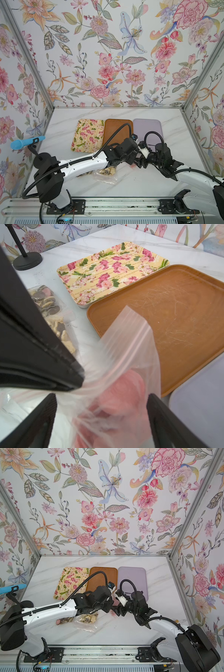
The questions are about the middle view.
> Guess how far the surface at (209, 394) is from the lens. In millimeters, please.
189mm
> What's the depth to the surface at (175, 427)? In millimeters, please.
69mm
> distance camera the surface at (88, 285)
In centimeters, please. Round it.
35cm
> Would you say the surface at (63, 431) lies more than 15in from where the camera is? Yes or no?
no
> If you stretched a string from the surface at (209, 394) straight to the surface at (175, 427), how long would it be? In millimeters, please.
161mm
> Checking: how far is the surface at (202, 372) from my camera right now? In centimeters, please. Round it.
20cm
